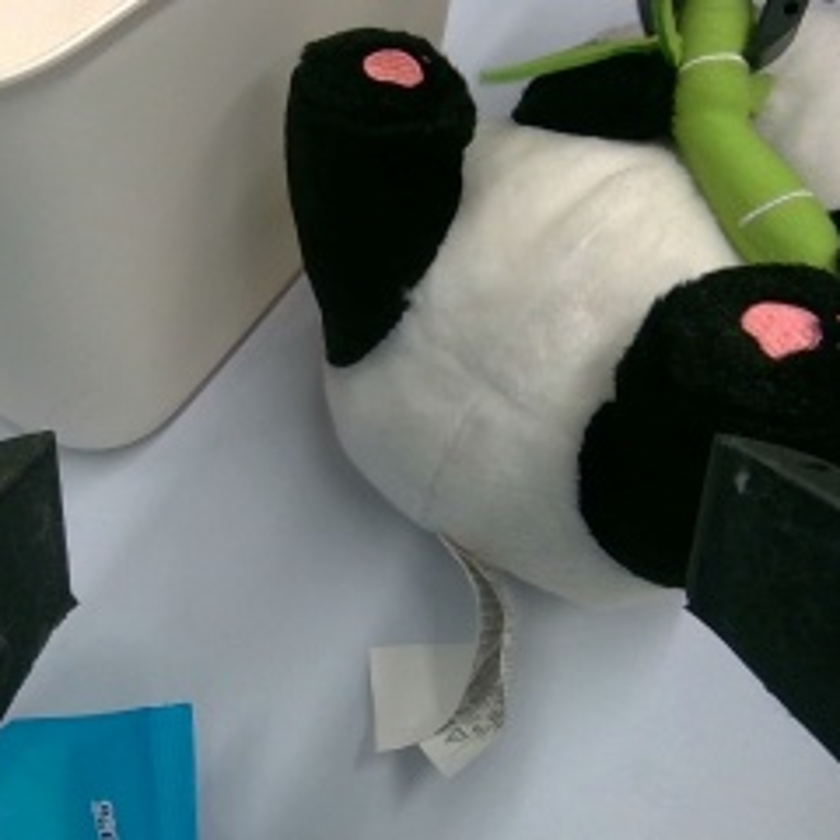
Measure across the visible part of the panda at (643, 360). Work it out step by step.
Real size ~ 13.2 cm
Edge pixels: (630, 59), (654, 590)
Size in pixels = sqrt((654 - 630)**2 + (590 - 59)**2) = 532 px
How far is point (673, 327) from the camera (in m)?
0.14
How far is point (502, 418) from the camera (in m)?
0.18
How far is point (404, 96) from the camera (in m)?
0.17
